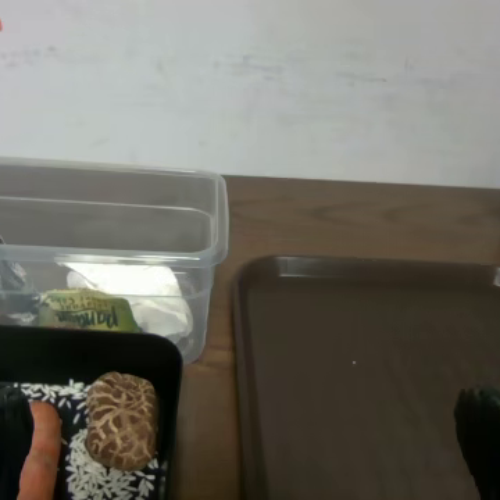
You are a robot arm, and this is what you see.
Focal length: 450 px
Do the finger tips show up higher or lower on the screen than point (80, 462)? higher
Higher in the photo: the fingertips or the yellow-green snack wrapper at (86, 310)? the yellow-green snack wrapper at (86, 310)
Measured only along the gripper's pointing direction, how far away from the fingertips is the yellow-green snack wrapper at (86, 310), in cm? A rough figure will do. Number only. 16
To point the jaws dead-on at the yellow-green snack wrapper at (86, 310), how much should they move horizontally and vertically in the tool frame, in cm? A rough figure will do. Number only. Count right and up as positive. (-10, -8)
